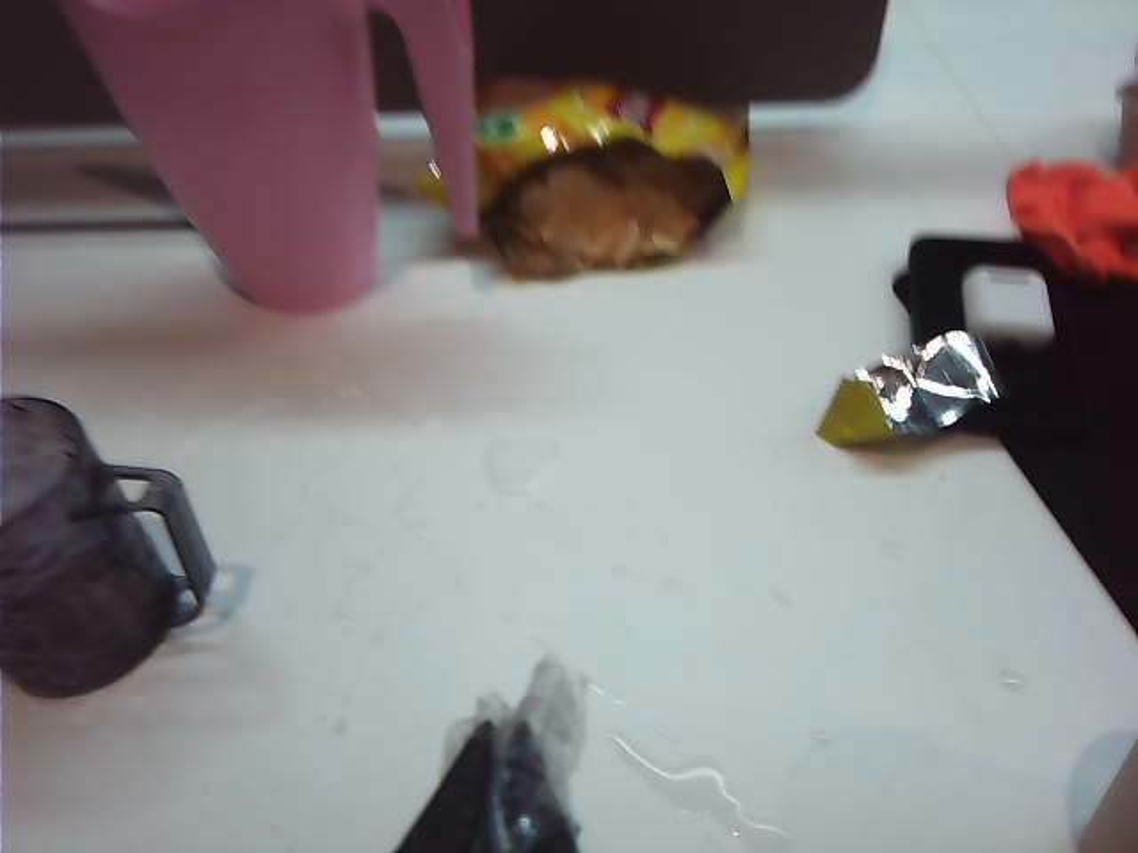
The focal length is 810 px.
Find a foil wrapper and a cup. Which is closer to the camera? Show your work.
Foil wrapper: pixel (914, 391), depth ≈ 40.3 cm
Cup: pixel (72, 550), depth ≈ 29.4 cm
Comparison: 29.4 < 40.3
Closer to the camera: cup
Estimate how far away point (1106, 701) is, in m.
0.311
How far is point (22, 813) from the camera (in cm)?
29.8
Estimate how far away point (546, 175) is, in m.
0.530
